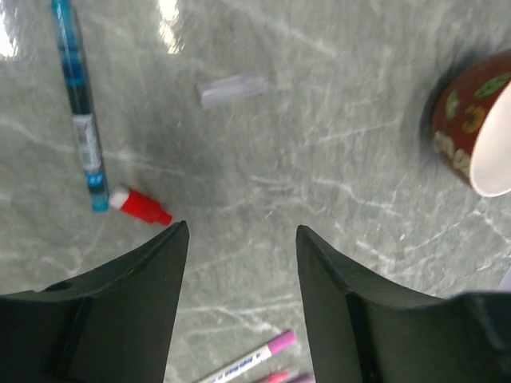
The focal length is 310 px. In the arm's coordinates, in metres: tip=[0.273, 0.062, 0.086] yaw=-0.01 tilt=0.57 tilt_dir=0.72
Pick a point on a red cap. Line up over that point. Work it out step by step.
Red cap: at (142, 206)
Going straight down, the gripper lands at: (197, 168)
Offset right in the picture ≈ -0.040 m
Offset up in the picture ≈ -0.015 m
Picture right, in the arm's axes = (cos(yaw), sin(yaw)) = (cos(-0.01), sin(-0.01)) = (1.000, -0.010)
Picture up, in the arm's axes = (-sin(yaw), cos(yaw)) = (0.010, 1.000)
Move = offset right * picture right + offset up * picture up = -0.040 * (1.000, -0.010) + (-0.015) * (0.010, 1.000) = (-0.040, -0.015) m
Goal = tip + move = (0.273, 0.062) + (-0.040, -0.015) = (0.233, 0.047) m
Distance to move = sqrt((-0.040)^2 + (-0.015)^2) = 0.043 m
Lined up to begin with (within 0.02 m)? 0.043 >= 0.02, so no
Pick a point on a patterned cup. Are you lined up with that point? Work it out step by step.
Patterned cup: at (471, 120)
Going straight down, the gripper lands at: (197, 168)
Offset right in the picture ≈ 0.178 m
Offset up in the picture ≈ 0.030 m
Picture right, in the arm's axes = (cos(yaw), sin(yaw)) = (cos(-0.01), sin(-0.01)) = (1.000, -0.010)
Picture up, in the arm's axes = (-sin(yaw), cos(yaw)) = (0.010, 1.000)
Move = offset right * picture right + offset up * picture up = 0.178 * (1.000, -0.010) + 0.030 * (0.010, 1.000) = (0.178, 0.028) m
Goal = tip + move = (0.273, 0.062) + (0.178, 0.028) = (0.451, 0.090) m
Distance to move = sqrt(0.178^2 + 0.028^2) = 0.180 m
Lined up (within 0.02 m)? 0.180 >= 0.02, so no
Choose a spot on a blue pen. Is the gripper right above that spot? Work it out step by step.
Blue pen: at (81, 104)
Going straight down, the gripper lands at: (197, 168)
Offset right in the picture ≈ -0.059 m
Offset up in the picture ≈ 0.049 m
Picture right, in the arm's axes = (cos(yaw), sin(yaw)) = (cos(-0.01), sin(-0.01)) = (1.000, -0.010)
Picture up, in the arm's axes = (-sin(yaw), cos(yaw)) = (0.010, 1.000)
Move = offset right * picture right + offset up * picture up = -0.059 * (1.000, -0.010) + 0.049 * (0.010, 1.000) = (-0.059, 0.050) m
Goal = tip + move = (0.273, 0.062) + (-0.059, 0.050) = (0.214, 0.112) m
Distance to move = sqrt((-0.059)^2 + 0.050^2) = 0.077 m
Lined up (within 0.02 m)? 0.077 >= 0.02, so no
